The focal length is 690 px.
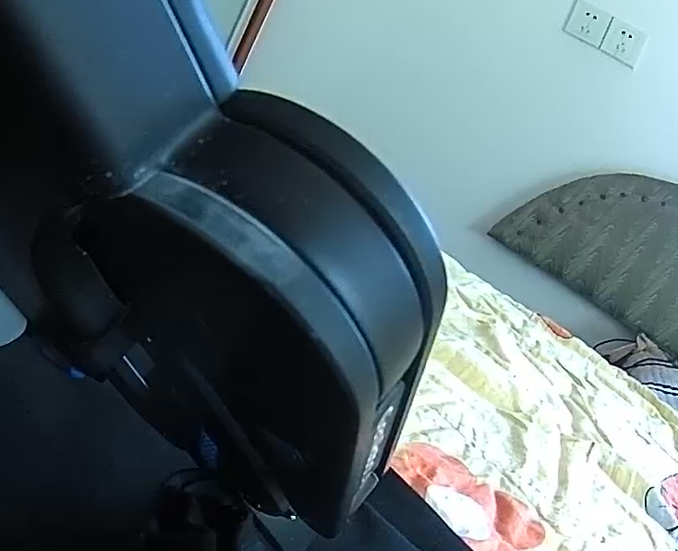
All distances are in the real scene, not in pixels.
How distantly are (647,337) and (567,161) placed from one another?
0.416 m

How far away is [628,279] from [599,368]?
815mm

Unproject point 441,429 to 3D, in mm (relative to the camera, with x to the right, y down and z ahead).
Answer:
(50, 72, 323)

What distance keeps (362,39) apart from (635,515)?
1483 mm

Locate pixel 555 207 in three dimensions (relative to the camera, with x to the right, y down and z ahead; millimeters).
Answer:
(474, -162, 1457)

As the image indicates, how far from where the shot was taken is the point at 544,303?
1.490 m

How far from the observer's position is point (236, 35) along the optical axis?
1.685 meters

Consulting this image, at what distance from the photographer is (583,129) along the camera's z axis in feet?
4.798

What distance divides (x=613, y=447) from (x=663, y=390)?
0.667 m

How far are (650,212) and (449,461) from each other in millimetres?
1272

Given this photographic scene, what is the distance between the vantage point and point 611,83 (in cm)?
143.3

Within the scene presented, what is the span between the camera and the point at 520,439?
0.361 meters

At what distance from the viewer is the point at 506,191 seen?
153.0cm

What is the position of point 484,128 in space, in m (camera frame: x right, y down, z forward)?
(0.339, -0.346, 1.545)

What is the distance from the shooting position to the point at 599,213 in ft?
4.657

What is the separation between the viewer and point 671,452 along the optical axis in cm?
52.8

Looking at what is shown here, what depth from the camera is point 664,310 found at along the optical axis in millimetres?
1361
